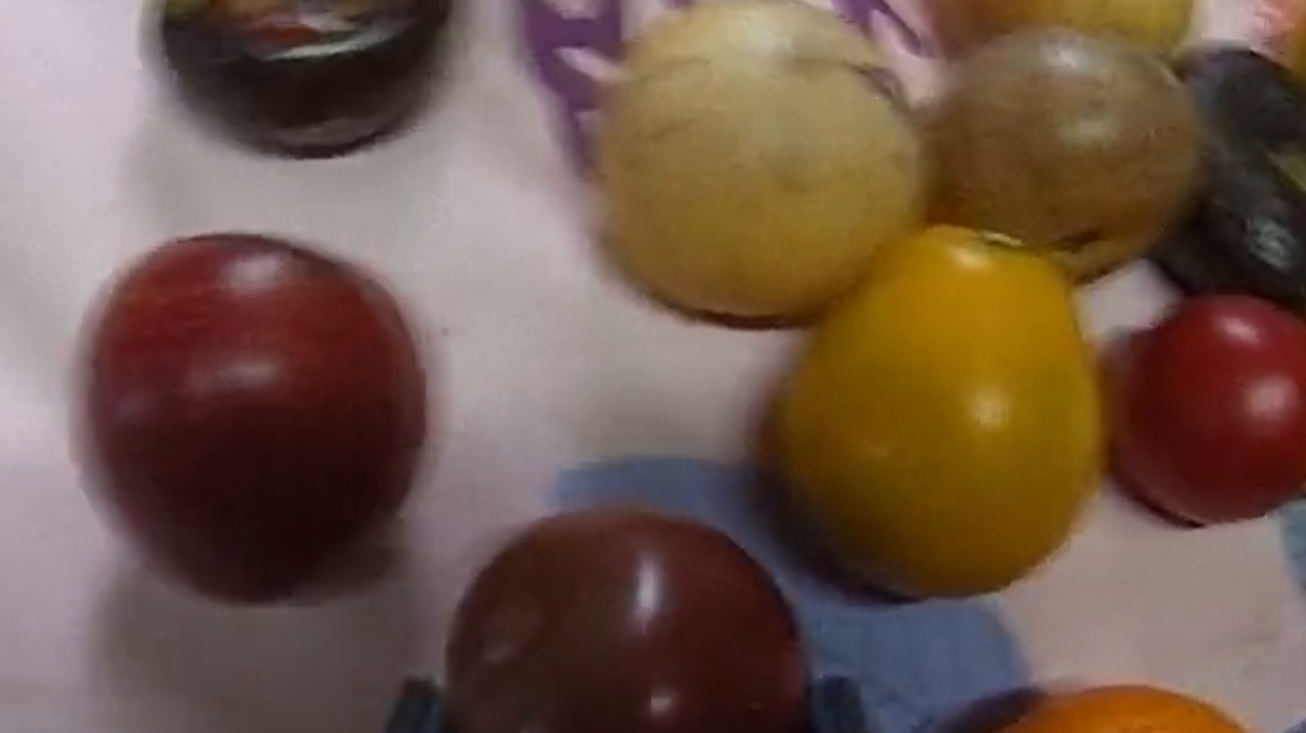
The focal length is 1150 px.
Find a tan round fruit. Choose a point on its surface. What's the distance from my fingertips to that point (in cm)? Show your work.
Where the fingertips would meet: pixel (620, 721), depth ≈ 13.1 cm
Tan round fruit: pixel (762, 146), depth ≈ 12.5 cm
Forward = object depth − fingertip depth = 12.5 − 13.1 = -0.6 cm
Right of the fingertips ≈ 1.6 cm
Down from the fingertips ≈ -6.5 cm
Total distance = √(forward² + right² + down²) = √((-0.6)² + 1.6² + (-6.5)²) = 6.7 cm
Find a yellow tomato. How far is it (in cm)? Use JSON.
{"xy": [938, 417], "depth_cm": 11.9}
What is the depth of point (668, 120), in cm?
12.9
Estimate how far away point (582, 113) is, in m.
0.159
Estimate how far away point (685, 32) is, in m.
0.133
